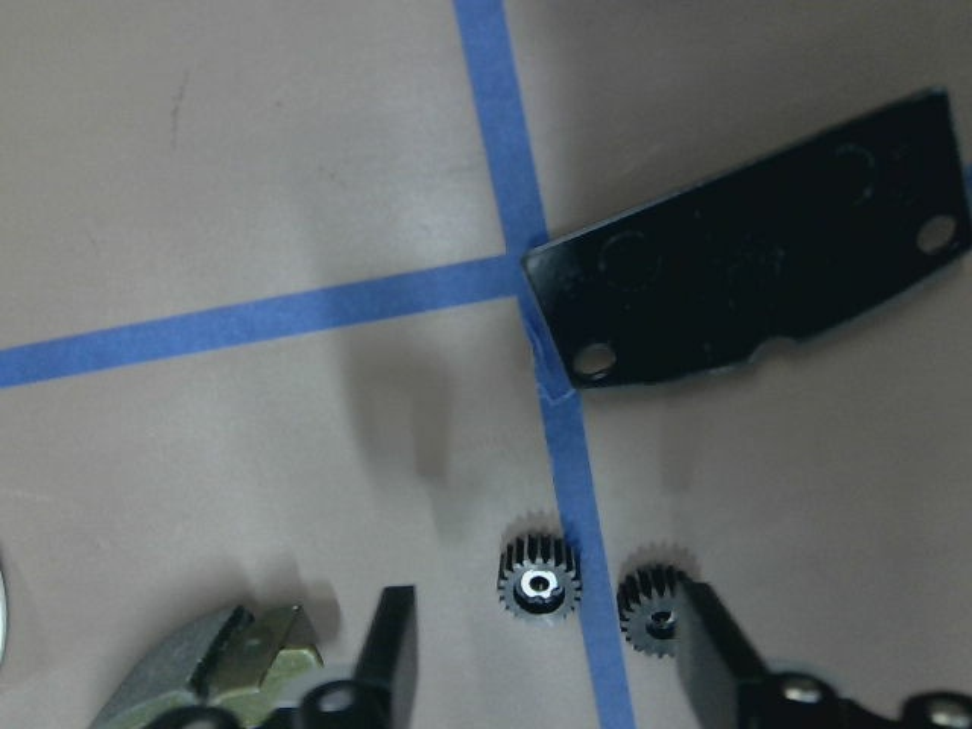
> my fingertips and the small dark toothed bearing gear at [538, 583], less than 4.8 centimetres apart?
yes
